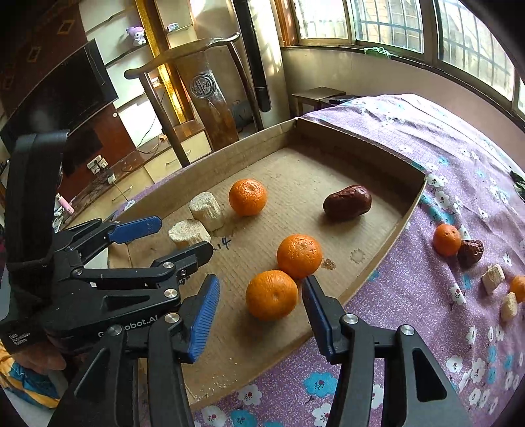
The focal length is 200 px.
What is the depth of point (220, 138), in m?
0.734
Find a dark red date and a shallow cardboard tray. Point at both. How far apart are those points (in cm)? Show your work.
Dark red date: at (347, 202), depth ≈ 17.0 cm
Shallow cardboard tray: at (340, 272), depth ≈ 15.7 cm
Offset in the image plane ≈ 6.2 cm
Depth offset = 17.0 - 15.7 = 1.3 cm
Total distance = sqrt(offset in the image plane^2 + depth offset^2) = sqrt(6.2^2 + 1.3^2) = 6.3 cm
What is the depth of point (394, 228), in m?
0.171
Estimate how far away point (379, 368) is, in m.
0.103
